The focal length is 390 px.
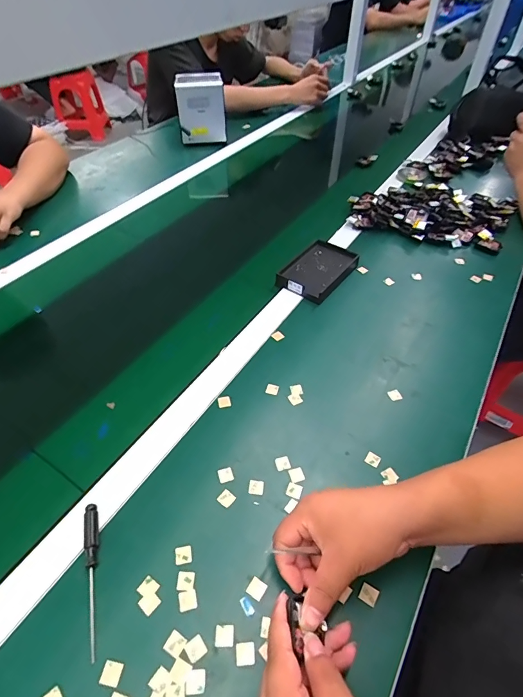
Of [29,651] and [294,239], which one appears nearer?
[29,651]

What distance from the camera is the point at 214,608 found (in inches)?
14.28

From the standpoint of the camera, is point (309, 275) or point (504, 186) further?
point (504, 186)

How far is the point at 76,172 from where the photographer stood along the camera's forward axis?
1014 millimetres

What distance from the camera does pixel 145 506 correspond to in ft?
1.365

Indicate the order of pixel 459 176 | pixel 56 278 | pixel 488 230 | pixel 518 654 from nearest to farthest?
pixel 518 654 → pixel 488 230 → pixel 459 176 → pixel 56 278

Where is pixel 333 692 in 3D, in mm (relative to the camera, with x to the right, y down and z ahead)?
(49, 237, 271)

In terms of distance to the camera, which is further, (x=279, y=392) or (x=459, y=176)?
(x=459, y=176)

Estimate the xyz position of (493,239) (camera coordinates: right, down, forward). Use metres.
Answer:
(0.462, -0.218, 0.785)

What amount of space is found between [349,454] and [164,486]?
8.53 inches

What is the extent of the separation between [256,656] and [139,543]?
14.9 cm

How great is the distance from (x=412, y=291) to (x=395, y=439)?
11.68 inches

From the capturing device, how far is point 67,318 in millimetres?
1177

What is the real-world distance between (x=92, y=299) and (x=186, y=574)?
1002 millimetres

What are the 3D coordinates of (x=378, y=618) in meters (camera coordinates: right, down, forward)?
(0.106, 0.246, 0.358)

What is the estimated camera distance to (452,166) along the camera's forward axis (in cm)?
101.6

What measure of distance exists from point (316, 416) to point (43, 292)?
936mm

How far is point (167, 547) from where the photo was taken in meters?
0.395

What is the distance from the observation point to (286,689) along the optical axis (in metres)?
0.270

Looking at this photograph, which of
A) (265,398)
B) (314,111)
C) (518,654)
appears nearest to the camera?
(518,654)

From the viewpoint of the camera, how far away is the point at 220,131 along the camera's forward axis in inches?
42.60

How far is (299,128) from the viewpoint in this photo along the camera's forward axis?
4.643ft

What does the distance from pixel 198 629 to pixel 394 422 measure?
31.6 centimetres
